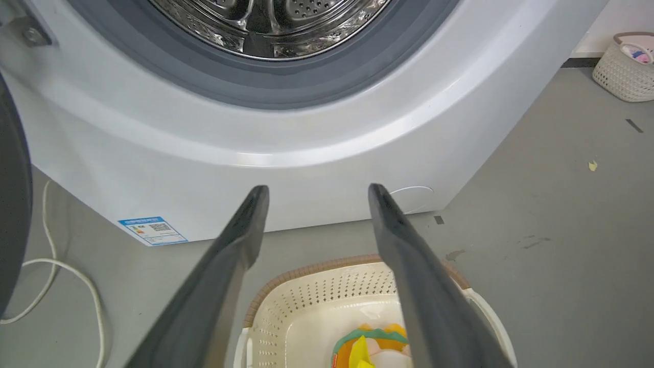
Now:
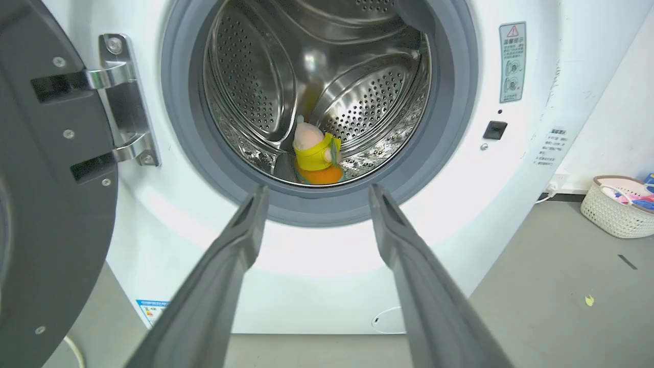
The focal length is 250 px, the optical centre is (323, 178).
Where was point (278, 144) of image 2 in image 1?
[242, 24]
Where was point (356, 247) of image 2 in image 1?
[350, 129]
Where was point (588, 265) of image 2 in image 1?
[595, 132]
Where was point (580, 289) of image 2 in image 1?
[584, 156]
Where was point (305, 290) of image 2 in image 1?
[298, 185]
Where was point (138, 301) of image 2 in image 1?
[121, 222]
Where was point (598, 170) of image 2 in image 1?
[619, 28]
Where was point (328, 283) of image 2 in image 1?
[322, 174]
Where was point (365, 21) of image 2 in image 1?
out of view
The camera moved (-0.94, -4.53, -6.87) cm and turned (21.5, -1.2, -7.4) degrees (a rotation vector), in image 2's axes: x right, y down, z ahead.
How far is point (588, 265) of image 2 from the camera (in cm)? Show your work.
Match in image 1: (595, 132)
Lens distortion: too large to triangulate
Depth by eye ≈ 75.4 cm
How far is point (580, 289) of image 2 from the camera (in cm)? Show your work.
Match in image 1: (584, 156)
Lens distortion: too large to triangulate
Depth by eye ≈ 67.8 cm
